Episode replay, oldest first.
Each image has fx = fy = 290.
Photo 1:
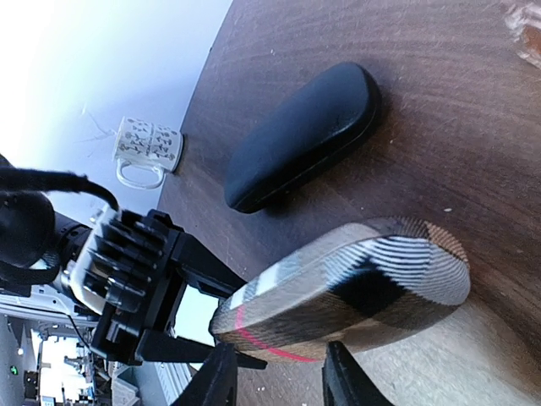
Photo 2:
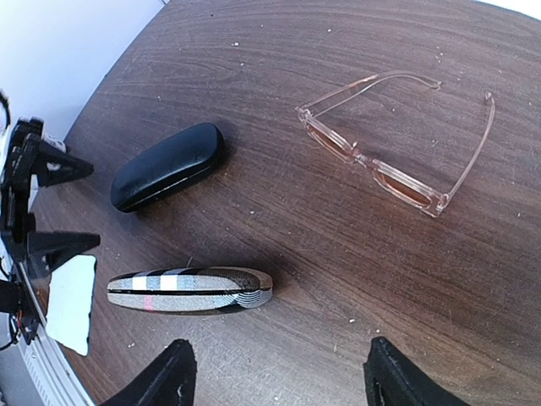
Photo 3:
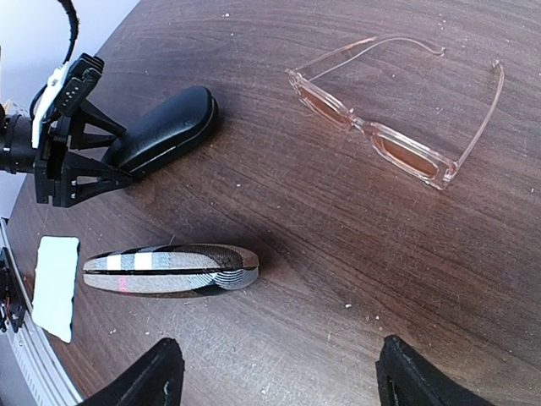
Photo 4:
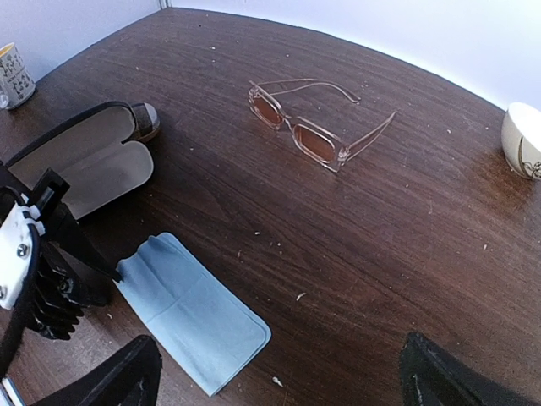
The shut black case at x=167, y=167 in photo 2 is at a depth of 283 millimetres.
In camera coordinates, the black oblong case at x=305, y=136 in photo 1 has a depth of 174 millimetres.
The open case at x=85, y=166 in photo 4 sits 260 millimetres from the camera.
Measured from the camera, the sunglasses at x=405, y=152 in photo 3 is 167 millimetres away.
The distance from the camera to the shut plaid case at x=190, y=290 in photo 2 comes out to 189 millimetres.
